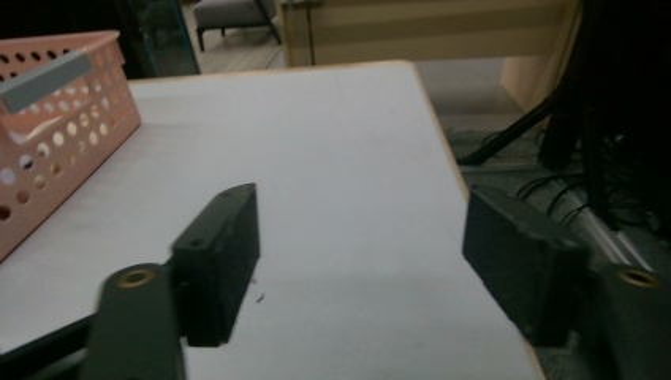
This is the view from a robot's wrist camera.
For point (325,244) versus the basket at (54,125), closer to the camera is point (325,244).
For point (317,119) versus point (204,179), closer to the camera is point (204,179).
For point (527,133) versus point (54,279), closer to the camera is point (54,279).
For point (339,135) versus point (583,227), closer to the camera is point (339,135).
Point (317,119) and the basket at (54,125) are 19.3 cm apart.
